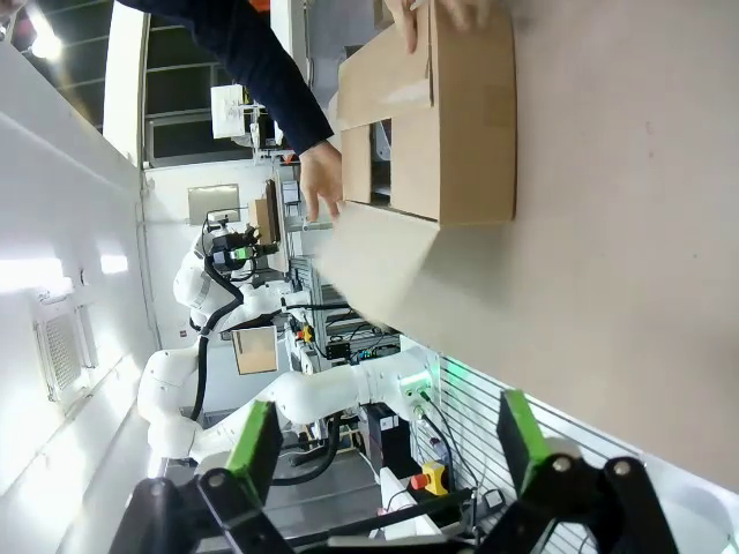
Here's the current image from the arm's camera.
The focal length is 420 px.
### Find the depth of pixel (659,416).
Approx. 293 millimetres

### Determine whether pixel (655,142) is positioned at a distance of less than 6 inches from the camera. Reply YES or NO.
NO

